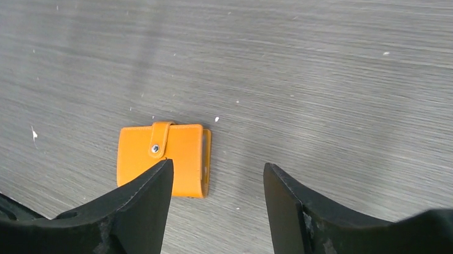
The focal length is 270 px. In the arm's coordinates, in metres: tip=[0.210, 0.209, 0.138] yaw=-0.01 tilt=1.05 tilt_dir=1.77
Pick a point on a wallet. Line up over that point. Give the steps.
Wallet: pixel (158, 142)
Where the gripper would land: (261, 170)
Offset right in the picture ≈ -0.105 m
Offset up in the picture ≈ 0.030 m
Picture right, in the arm's axes = (cos(yaw), sin(yaw)) = (cos(-0.01), sin(-0.01)) = (1.000, -0.010)
Picture up, in the arm's axes = (-sin(yaw), cos(yaw)) = (0.010, 1.000)
Move = offset right * picture right + offset up * picture up = -0.105 * (1.000, -0.010) + 0.030 * (0.010, 1.000) = (-0.105, 0.031) m
Goal = tip + move = (0.210, 0.209) + (-0.105, 0.031) = (0.105, 0.240) m
Length of the move = sqrt((-0.105)^2 + 0.031^2) = 0.109 m
Already lined up (within 0.02 m)? 0.109 >= 0.02, so no
